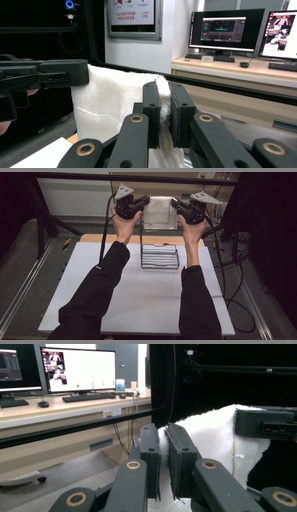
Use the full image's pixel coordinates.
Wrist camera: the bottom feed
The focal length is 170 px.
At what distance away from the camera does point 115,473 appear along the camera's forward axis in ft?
5.596

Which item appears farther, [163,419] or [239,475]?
[163,419]

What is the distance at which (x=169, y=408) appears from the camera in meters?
1.360

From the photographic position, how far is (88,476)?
163.3cm

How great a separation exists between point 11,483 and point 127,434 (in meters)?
1.050

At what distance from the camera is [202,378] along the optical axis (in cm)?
130.1

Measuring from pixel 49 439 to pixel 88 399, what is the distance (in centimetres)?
44.6

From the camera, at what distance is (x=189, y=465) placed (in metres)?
0.066

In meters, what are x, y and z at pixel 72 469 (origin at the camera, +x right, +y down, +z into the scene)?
(-0.773, 0.429, 1.729)

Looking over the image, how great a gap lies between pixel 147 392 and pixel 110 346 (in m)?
3.055

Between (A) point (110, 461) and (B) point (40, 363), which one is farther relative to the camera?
(A) point (110, 461)

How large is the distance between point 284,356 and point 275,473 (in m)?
0.663

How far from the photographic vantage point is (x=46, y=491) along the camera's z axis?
4.676 feet

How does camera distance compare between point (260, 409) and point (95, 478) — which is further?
point (95, 478)

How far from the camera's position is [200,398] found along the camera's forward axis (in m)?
1.362

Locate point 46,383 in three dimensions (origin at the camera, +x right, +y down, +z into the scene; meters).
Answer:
(-0.830, -0.359, 1.362)

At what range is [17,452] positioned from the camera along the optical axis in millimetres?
1071
